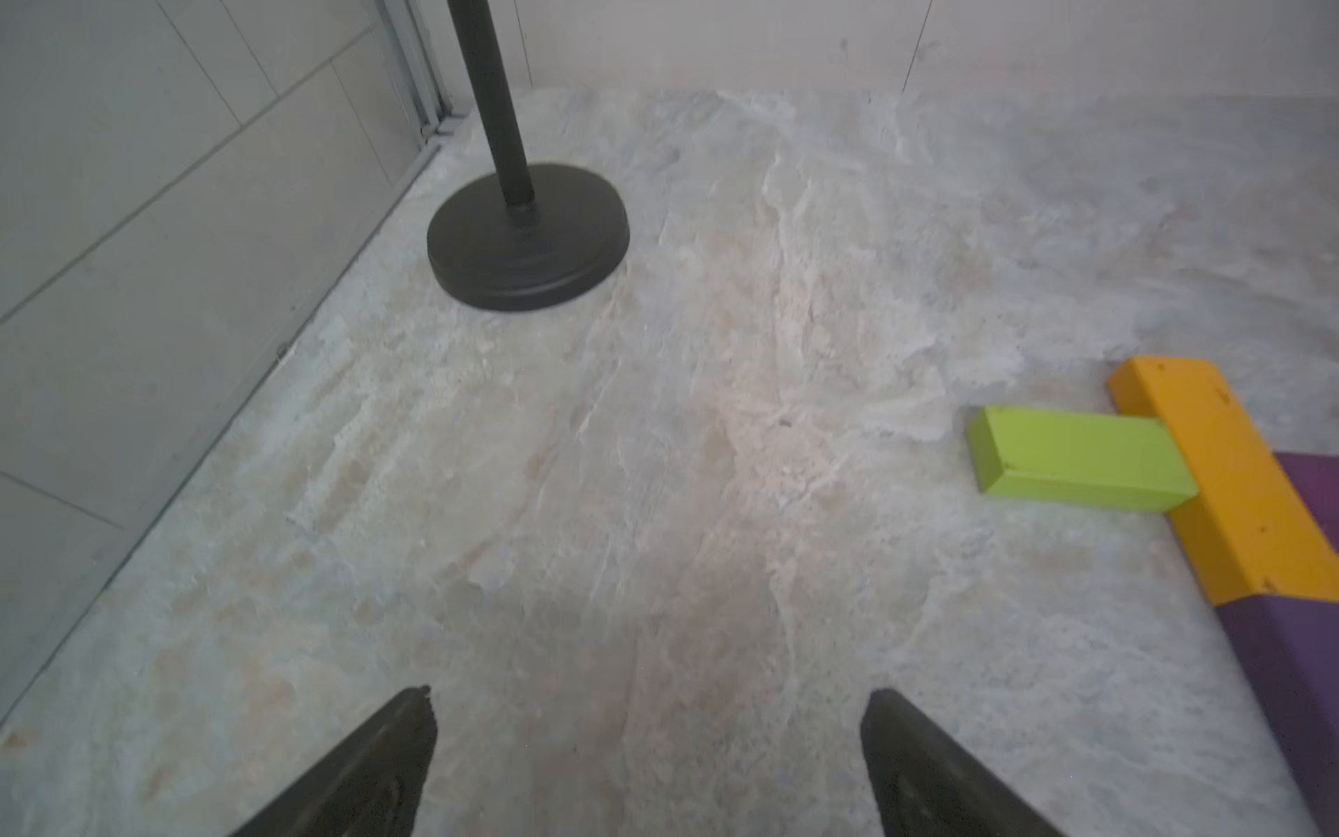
**will need to grip the lime block, how wide is it
Report lengths in inches. Answer in JSON.**
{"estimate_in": 1.2}

